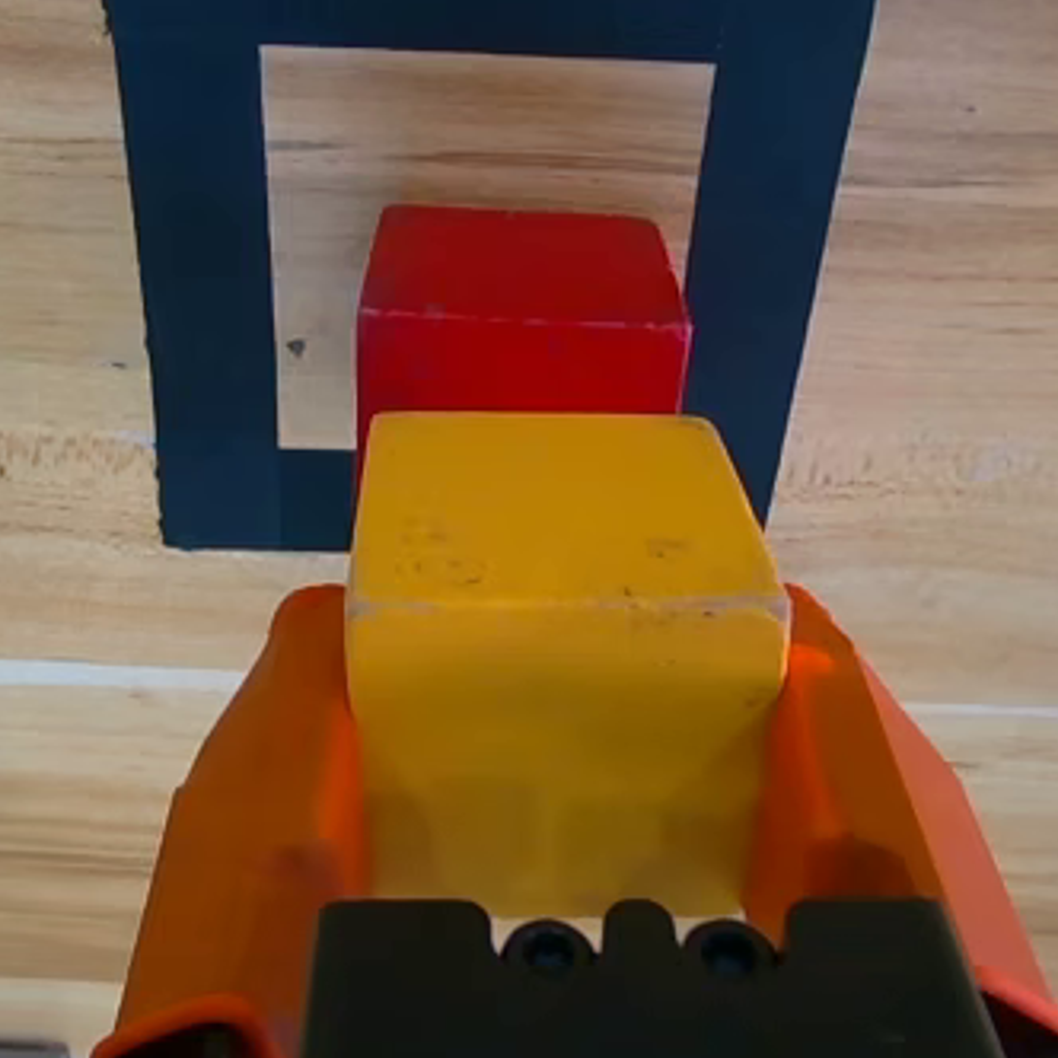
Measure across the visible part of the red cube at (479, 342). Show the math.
Actual size ≈ 3.9 cm
Opposite edges: (358, 342), (689, 342)
Size in pixels = 689 - 358 = 331 px
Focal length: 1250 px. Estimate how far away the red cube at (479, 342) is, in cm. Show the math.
Depth = focal length * actual size / size in pixels = 1250 * 3.9 / 331 = 14.7 cm
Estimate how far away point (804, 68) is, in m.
0.170
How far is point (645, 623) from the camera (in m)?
0.114
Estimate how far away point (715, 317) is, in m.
0.190
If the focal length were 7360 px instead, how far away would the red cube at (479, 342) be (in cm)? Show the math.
Depth = focal length * actual size / size in pixels = 7360 * 3.9 / 331 = 86.7 cm
